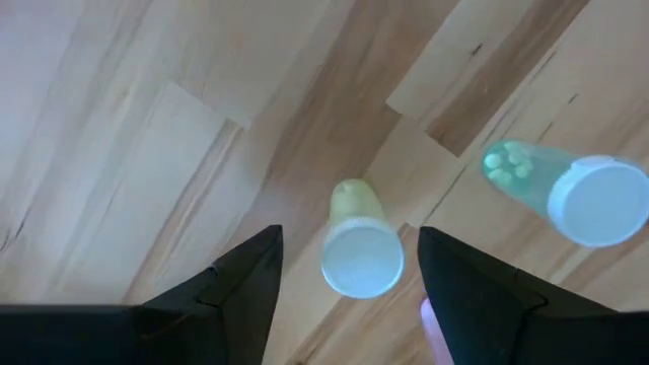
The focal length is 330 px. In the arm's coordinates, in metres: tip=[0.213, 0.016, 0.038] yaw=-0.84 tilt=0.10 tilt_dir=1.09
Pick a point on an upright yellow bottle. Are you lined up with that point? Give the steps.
Upright yellow bottle: pixel (361, 252)
Going straight down, the gripper lands at: (357, 242)
Offset right in the image ~ 0.001 m
Offset up in the image ~ 0.000 m
Image right, in the arm's axes = (cos(yaw), sin(yaw)) = (cos(-0.84), sin(-0.84)) = (0.667, -0.745)
Image up, in the arm's axes = (-sin(yaw), cos(yaw)) = (0.745, 0.667)
Move = offset right * image right + offset up * image up = 0.001 * (0.667, -0.745) + 0.000 * (0.745, 0.667) = (0.001, -0.001) m
Goal = tip + move = (0.213, 0.016) + (0.001, -0.001) = (0.214, 0.015) m
Length of the move = sqrt(0.001**2 + (-0.001)**2) = 0.001 m
Lined up (within 0.02 m)? 0.001 < 0.02, so yes
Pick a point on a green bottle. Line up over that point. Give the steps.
Green bottle: pixel (566, 191)
Going straight down, the gripper lands at: (357, 242)
Offset right in the image ~ 0.064 m
Offset up in the image ~ 0.019 m
Image right, in the arm's axes = (cos(yaw), sin(yaw)) = (cos(-0.84), sin(-0.84)) = (0.667, -0.745)
Image up, in the arm's axes = (-sin(yaw), cos(yaw)) = (0.745, 0.667)
Move = offset right * image right + offset up * image up = 0.064 * (0.667, -0.745) + 0.019 * (0.745, 0.667) = (0.057, -0.035) m
Goal = tip + move = (0.213, 0.016) + (0.057, -0.035) = (0.270, -0.019) m
Length of the move = sqrt(0.057**2 + (-0.035)**2) = 0.067 m
Lined up before the move (within 0.02 m)? 0.067 >= 0.02, so no
